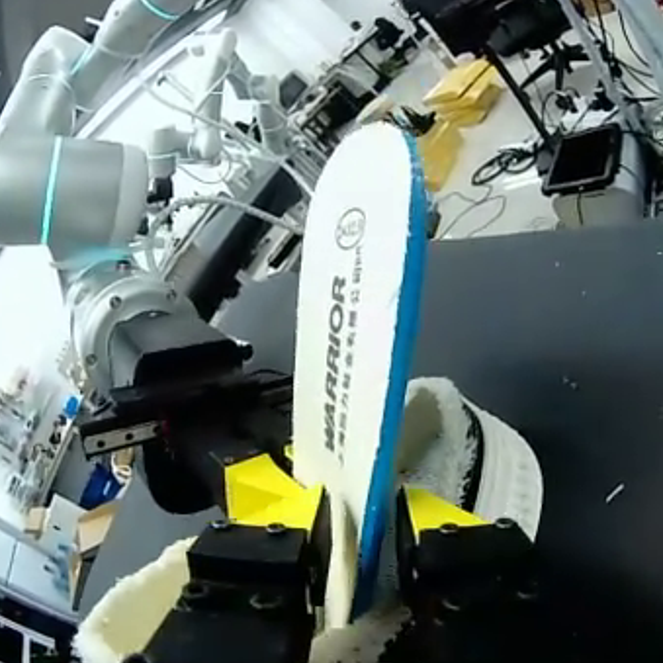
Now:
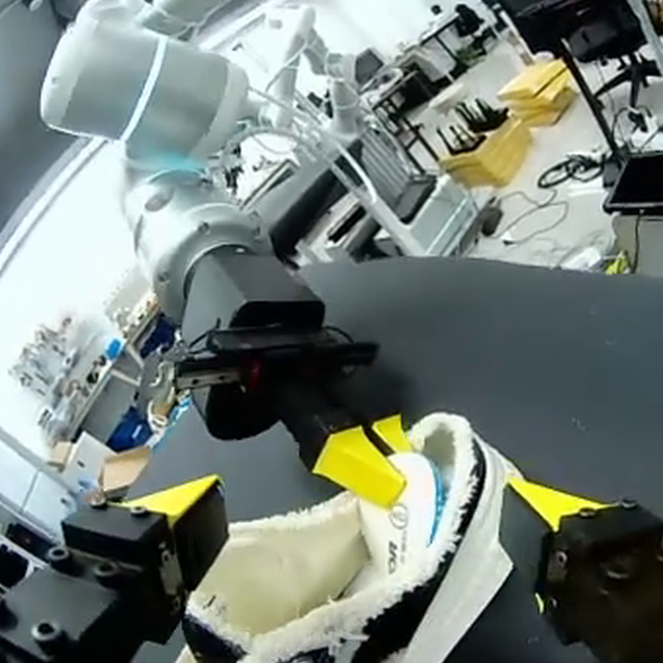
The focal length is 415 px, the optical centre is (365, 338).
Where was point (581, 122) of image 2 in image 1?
[509, 115]
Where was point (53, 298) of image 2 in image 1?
[7, 359]
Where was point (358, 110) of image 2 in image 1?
[286, 131]
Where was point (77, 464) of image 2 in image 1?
[52, 528]
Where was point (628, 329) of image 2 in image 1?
[598, 276]
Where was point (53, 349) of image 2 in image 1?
[12, 413]
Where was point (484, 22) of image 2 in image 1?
[403, 33]
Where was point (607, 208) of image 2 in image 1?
[546, 191]
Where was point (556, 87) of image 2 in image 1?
[480, 85]
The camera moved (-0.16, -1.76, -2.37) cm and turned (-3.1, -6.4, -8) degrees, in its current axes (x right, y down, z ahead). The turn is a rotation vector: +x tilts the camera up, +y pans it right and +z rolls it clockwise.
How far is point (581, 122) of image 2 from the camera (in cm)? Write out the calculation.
In image 1: (509, 115)
Lens distortion: too large to triangulate
Depth ≈ 190.0 cm
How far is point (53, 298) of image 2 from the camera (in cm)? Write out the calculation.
In image 1: (7, 359)
Lens distortion: too large to triangulate
Depth ≈ 371.2 cm
